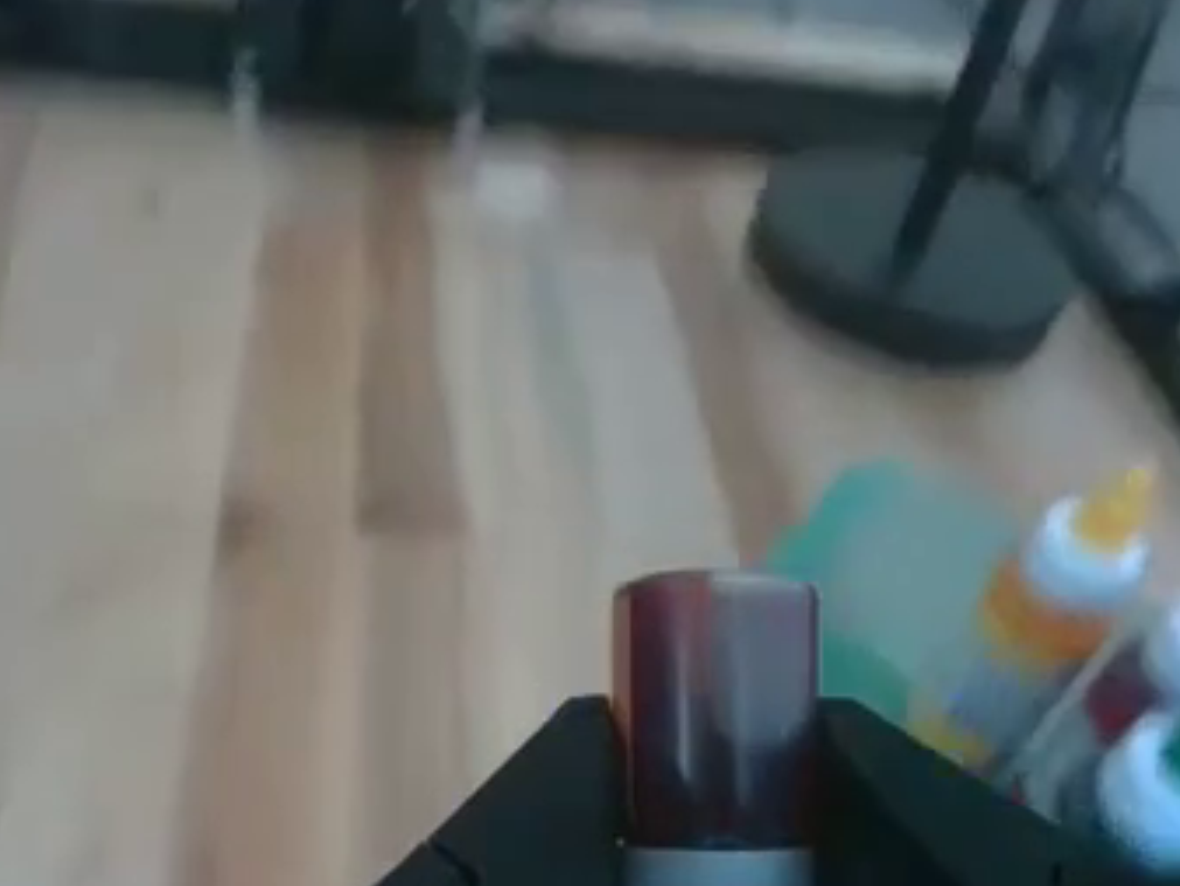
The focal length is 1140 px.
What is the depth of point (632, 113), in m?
0.60
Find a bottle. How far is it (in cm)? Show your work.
Position in the image: (1062, 590)
Opposite edges: (996, 575), (1097, 651)
Span in the image = sqrt((1097 - 996)^2 + (651 - 575)^2) = 126 px
Physical span ≈ 3.2 cm
Depth = focal length * physical span / span in the image = 1140 * 3.2 / 126 = 29.0 cm
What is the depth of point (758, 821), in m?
0.10
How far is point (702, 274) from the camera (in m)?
0.53
